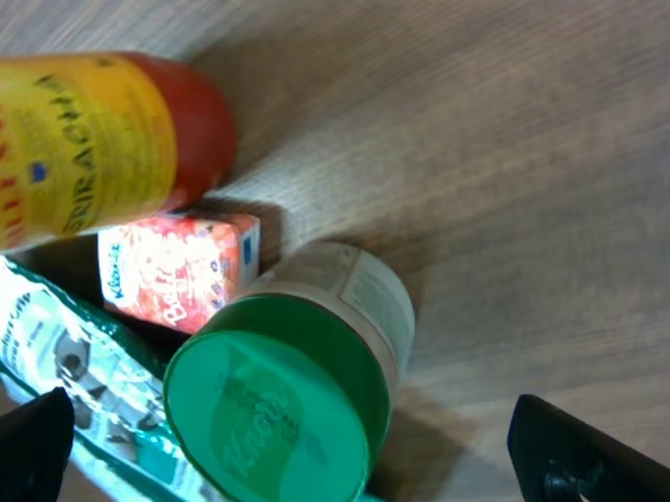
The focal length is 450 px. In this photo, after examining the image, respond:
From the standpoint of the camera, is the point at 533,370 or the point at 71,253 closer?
the point at 533,370

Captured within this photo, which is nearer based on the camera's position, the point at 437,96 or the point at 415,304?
the point at 437,96

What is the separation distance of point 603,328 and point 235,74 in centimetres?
17.2

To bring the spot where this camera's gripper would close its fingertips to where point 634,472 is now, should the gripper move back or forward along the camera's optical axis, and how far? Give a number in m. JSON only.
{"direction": "back", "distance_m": 0.027}

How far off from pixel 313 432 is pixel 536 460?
56mm

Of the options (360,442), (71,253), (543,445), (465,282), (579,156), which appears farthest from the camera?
(71,253)

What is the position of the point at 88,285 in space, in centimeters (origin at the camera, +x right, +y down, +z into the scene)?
(-14.1, 2.0, 24.7)

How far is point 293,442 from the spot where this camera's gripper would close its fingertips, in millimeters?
37

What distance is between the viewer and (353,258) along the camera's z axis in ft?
0.565

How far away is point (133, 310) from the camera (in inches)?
8.10

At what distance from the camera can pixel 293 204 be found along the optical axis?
0.638 ft

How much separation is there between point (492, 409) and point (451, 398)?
0.65 inches

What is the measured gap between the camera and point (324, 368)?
116 millimetres

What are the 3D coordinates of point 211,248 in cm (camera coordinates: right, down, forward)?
(-5.2, -0.1, 18.4)

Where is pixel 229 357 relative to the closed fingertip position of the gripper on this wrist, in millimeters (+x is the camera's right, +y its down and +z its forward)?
(-20, -5, 29)

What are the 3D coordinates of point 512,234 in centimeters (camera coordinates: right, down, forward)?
(6.5, -0.6, 17.2)

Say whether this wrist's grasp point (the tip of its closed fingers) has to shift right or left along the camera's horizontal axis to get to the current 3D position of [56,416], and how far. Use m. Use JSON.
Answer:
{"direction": "left", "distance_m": 0.045}

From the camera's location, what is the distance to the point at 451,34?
157 millimetres

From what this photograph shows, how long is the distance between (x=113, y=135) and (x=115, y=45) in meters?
0.102

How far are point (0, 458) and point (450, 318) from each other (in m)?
0.158

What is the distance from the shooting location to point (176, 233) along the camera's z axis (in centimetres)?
18.8

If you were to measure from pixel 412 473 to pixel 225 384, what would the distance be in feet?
0.440

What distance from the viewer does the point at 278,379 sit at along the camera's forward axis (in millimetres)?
120

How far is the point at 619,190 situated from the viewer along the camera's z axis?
0.519 feet

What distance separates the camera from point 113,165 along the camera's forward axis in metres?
0.125

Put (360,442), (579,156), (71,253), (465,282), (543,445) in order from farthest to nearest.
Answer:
(71,253), (465,282), (579,156), (360,442), (543,445)

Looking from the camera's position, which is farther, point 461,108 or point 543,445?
point 461,108
